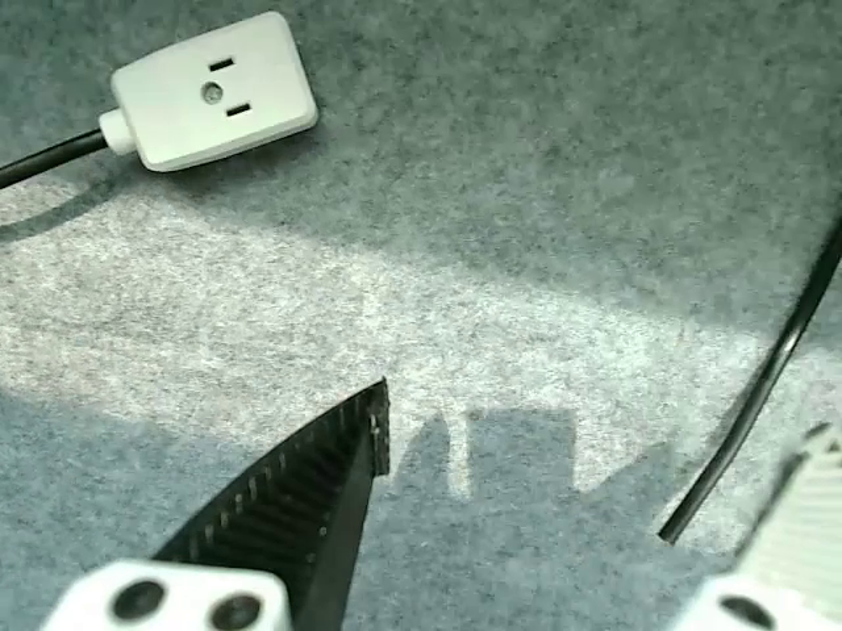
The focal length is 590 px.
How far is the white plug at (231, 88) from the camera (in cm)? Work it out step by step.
Real size ≈ 5.6 cm
Opposite edges: (103, 133), (301, 65)
Apparent size = √((301 − 103)² + (133 − 65)²) = 209 px
Depth = focal length × real size ÷ apparent size = 590 × 5.6 ÷ 209 = 15.8 cm
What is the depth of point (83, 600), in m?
0.07
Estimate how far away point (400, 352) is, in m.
0.20
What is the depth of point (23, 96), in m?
0.18
